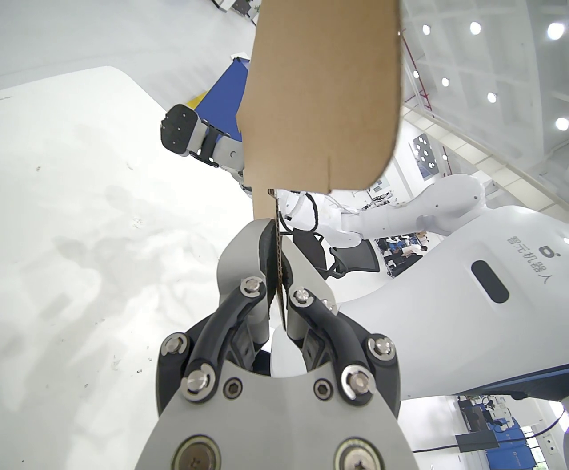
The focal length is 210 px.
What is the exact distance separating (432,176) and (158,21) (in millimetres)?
6996

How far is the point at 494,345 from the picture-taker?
264 mm

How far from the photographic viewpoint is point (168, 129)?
0.256 metres

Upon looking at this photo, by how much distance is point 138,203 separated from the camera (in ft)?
1.396

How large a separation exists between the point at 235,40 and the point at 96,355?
6.330m

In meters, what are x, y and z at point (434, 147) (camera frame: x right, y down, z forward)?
(4.467, -2.641, 5.812)

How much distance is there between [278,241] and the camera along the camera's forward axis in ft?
0.400

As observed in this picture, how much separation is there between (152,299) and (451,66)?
693.5 centimetres

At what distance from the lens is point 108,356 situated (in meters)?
0.278

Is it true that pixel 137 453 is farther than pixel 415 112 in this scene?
No

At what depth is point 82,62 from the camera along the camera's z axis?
130.3 cm

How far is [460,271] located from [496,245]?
0.062 metres

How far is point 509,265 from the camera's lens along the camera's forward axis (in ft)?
0.889

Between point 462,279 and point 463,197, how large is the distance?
0.216 m

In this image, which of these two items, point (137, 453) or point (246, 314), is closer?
point (246, 314)

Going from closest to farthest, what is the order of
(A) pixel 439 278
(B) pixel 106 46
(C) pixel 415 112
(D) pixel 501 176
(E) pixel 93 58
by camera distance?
1. (A) pixel 439 278
2. (E) pixel 93 58
3. (B) pixel 106 46
4. (D) pixel 501 176
5. (C) pixel 415 112

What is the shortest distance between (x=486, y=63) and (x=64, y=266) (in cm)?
616.1

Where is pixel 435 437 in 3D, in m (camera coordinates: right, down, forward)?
(2.795, 3.446, 3.366)

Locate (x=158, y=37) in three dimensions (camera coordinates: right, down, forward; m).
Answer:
(-1.360, -2.340, 2.264)

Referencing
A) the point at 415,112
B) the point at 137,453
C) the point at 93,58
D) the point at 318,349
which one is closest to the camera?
the point at 318,349

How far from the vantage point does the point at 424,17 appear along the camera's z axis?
4.033m

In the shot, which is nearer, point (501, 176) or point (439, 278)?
point (439, 278)

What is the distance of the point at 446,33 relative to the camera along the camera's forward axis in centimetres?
382.0
